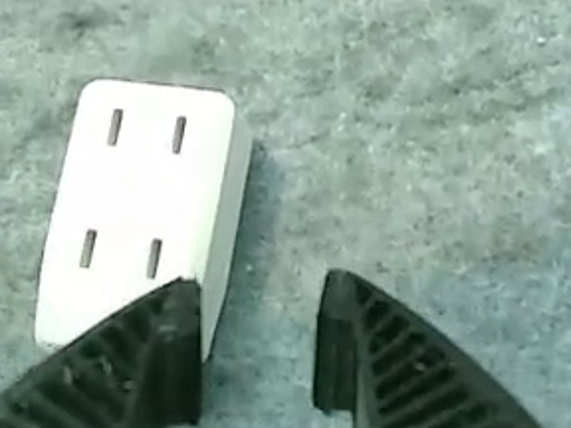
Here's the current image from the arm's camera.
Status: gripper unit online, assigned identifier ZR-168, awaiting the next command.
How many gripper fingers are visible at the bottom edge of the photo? There are two gripper fingers visible.
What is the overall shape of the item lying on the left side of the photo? A rectangular block with rounded corners
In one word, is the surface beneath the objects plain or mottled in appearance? Mottled
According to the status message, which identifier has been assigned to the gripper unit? The assigned identifier is ZR-168.
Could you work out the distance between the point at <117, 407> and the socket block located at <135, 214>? approx. 6.0 cm
